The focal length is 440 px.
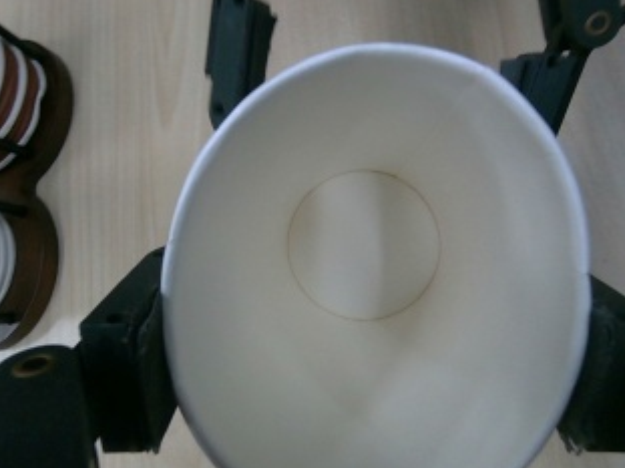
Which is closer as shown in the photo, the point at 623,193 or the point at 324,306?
the point at 324,306

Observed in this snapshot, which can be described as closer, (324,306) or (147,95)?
(324,306)

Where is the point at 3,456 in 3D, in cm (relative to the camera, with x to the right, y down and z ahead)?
(-3.5, 2.5, 4.8)

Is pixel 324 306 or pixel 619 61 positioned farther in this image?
pixel 619 61

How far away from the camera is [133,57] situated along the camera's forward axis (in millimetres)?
271

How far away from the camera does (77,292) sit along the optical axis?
0.26 m

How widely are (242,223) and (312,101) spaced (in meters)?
0.03

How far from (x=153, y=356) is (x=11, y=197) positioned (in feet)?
0.85

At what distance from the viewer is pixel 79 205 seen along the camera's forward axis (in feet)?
0.87

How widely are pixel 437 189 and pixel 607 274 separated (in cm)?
10.2

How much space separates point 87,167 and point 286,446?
0.25m

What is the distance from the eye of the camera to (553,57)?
102 millimetres

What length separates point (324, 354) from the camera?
111mm

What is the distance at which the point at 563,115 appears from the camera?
4.21 inches

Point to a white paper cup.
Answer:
(376,266)

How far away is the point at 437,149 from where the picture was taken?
0.09 meters

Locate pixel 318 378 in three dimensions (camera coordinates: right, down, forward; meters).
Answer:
(0.001, 0.033, 0.099)

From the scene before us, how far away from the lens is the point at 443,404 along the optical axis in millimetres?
85
